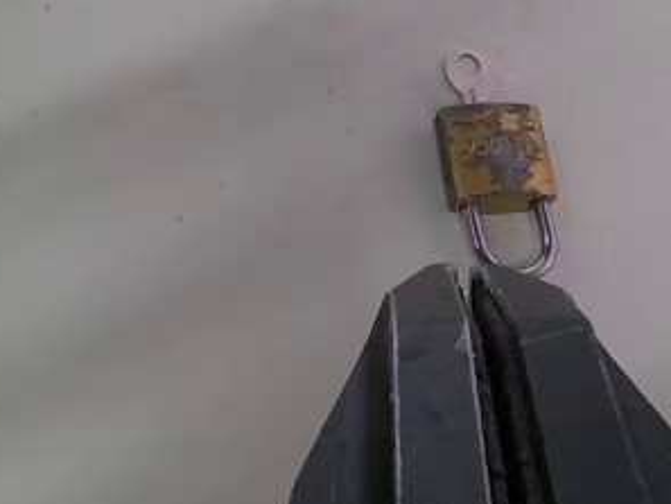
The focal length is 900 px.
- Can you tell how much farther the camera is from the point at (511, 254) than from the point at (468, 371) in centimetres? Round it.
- Looks like 10 cm.
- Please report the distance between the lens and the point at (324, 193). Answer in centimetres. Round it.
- Looks like 17 cm.
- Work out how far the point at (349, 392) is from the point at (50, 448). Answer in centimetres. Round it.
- 9 cm
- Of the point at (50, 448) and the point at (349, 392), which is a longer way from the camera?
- Probably the point at (50, 448).
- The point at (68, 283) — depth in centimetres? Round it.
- It's about 16 cm away.
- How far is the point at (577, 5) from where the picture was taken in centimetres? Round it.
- That's 20 cm.
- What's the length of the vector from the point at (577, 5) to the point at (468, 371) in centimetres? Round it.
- About 15 cm apart.
